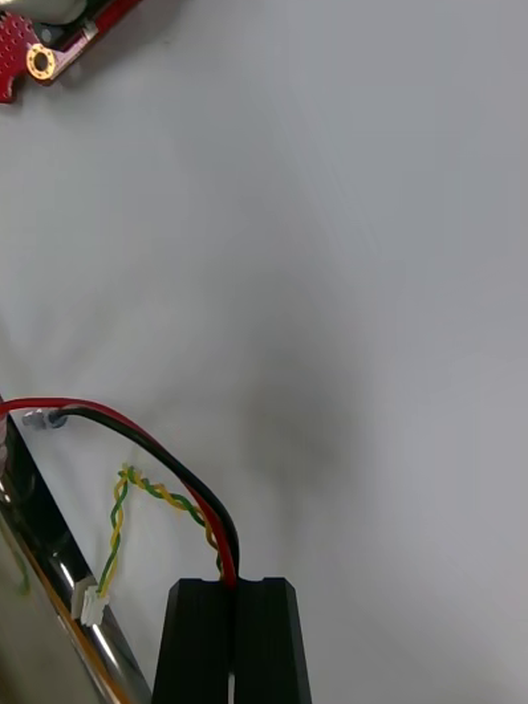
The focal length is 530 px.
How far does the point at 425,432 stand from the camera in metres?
0.114

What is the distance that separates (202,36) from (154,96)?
14 millimetres

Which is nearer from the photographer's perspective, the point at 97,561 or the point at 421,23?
the point at 421,23

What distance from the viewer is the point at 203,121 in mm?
101

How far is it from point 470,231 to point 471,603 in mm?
86

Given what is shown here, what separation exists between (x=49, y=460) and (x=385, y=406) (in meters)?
0.081

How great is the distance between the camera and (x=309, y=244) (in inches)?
4.15

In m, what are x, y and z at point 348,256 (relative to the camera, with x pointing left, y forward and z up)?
(-0.017, 0.105, 0.019)

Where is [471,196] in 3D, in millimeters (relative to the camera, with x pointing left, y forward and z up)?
(-39, 100, 29)

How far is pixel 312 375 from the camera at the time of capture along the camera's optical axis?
0.113 meters

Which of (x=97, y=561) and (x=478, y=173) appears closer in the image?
(x=478, y=173)

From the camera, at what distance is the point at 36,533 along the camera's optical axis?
128 millimetres

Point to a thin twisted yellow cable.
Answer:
(151,491)

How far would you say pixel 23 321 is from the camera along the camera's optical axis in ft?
0.382

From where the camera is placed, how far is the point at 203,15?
9.5cm

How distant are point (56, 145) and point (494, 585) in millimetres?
137

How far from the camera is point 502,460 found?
11.5 cm
